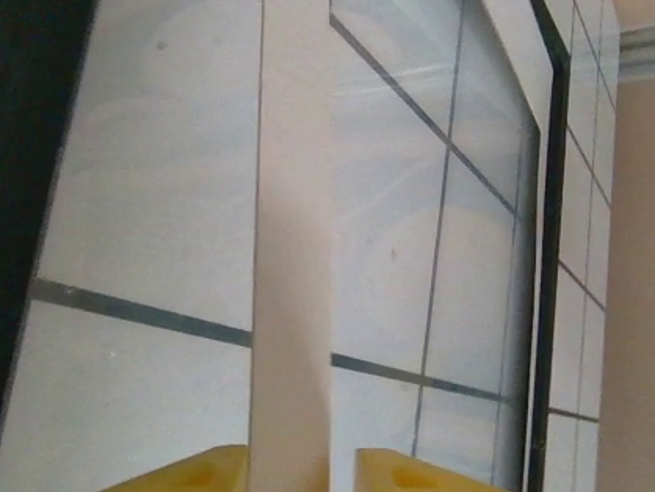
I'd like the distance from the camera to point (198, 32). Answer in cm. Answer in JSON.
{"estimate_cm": 14.2}
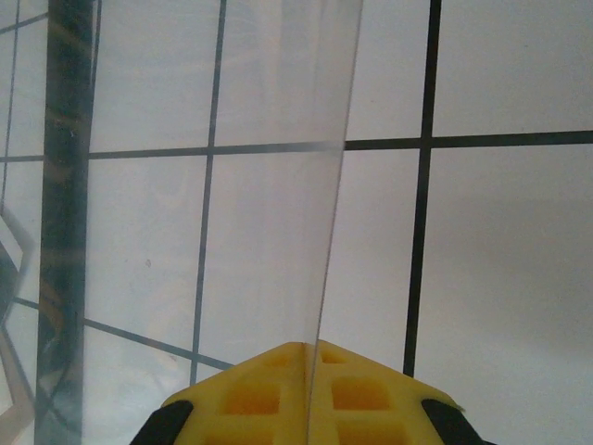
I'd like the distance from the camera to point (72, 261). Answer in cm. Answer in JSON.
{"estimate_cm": 22.4}
